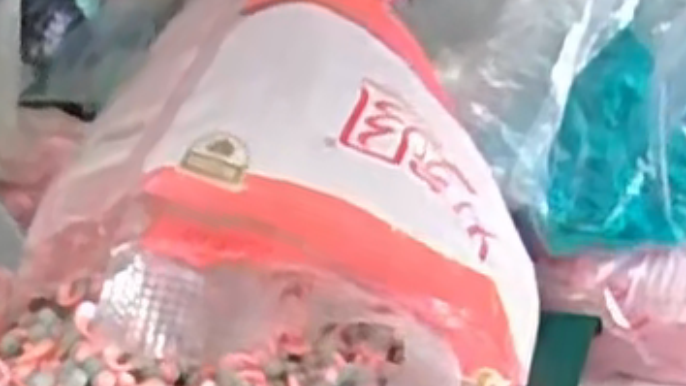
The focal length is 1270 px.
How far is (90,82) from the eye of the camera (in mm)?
1189

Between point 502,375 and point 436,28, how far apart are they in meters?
0.578

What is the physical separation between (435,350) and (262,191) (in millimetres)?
116

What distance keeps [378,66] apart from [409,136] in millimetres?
56

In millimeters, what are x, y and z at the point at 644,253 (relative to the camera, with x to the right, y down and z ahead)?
(182, 37, 804)

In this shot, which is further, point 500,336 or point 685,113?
point 685,113

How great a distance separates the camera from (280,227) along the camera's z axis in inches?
24.87

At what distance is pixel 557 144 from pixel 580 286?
9.2cm

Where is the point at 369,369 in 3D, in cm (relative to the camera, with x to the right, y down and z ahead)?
(1.3, 9.2, 66.6)

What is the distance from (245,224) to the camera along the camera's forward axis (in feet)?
2.081

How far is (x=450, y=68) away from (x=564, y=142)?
0.274 ft

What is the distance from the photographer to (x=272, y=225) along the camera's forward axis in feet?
2.076

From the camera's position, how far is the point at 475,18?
112.6 cm

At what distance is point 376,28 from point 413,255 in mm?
173

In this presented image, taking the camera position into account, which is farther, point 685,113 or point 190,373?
point 685,113

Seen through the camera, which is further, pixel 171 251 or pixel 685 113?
pixel 685 113

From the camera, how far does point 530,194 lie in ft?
2.616

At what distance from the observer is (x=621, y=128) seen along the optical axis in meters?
0.842

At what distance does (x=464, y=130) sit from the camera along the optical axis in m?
0.775

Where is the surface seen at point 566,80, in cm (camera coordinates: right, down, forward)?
(13.1, -6.6, 78.3)

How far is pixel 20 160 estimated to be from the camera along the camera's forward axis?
0.909 metres
